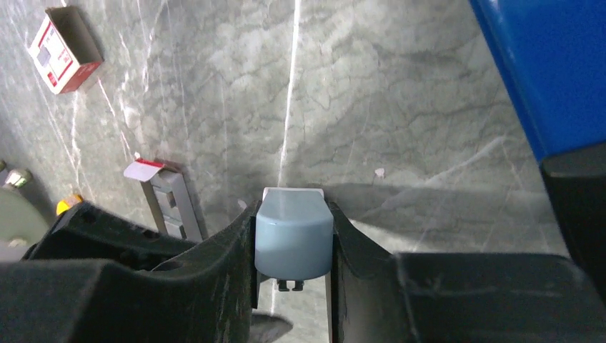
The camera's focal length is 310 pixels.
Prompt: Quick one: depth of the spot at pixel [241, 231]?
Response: Its depth is about 105 mm.

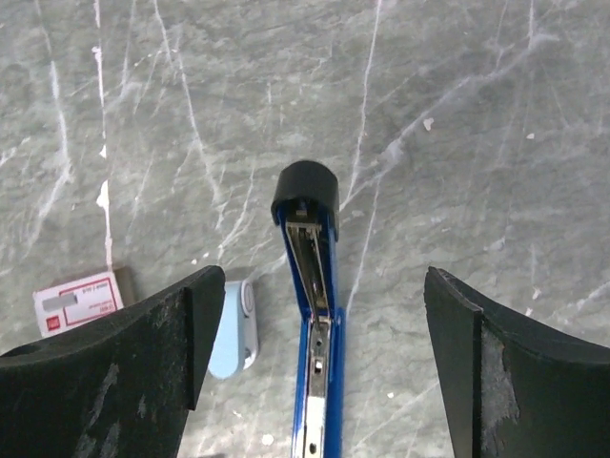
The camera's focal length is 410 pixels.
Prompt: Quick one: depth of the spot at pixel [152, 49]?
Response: Its depth is about 345 mm.

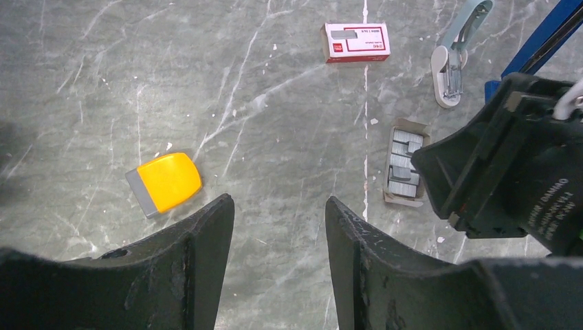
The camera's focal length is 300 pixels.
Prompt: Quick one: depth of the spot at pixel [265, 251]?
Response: Its depth is about 273 mm.

